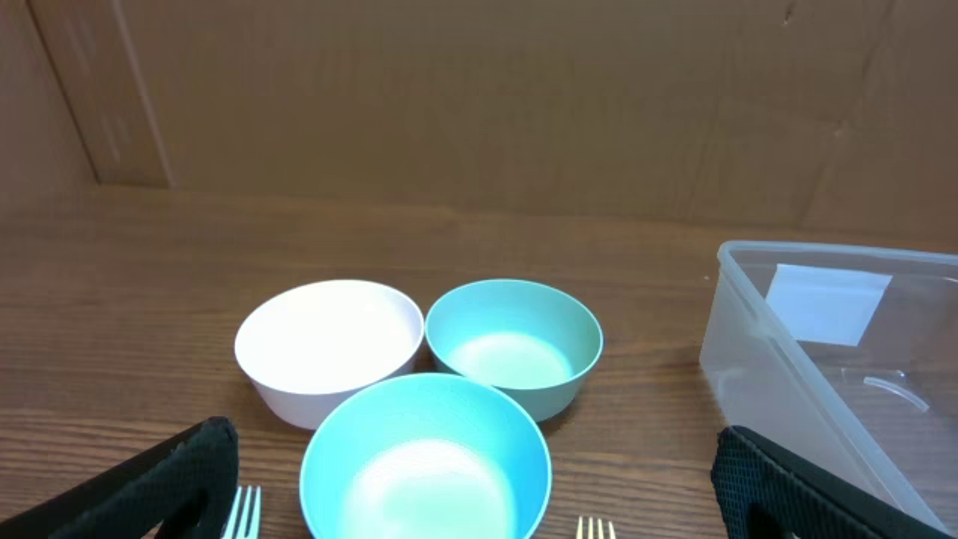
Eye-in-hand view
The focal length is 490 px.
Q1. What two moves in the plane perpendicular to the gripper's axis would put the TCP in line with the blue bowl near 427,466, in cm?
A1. left: 3.0 centimeters and down: 15.1 centimeters

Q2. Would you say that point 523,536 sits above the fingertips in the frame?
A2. no

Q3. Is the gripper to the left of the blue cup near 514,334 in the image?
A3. yes

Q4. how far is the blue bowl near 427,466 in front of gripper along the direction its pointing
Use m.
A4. 0.130 meters

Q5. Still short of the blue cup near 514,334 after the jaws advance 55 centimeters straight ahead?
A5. no

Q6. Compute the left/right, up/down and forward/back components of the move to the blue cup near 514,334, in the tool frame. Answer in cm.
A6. right: 2.6 centimeters, down: 14.3 centimeters and forward: 25.5 centimeters

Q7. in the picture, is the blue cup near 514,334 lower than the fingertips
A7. no

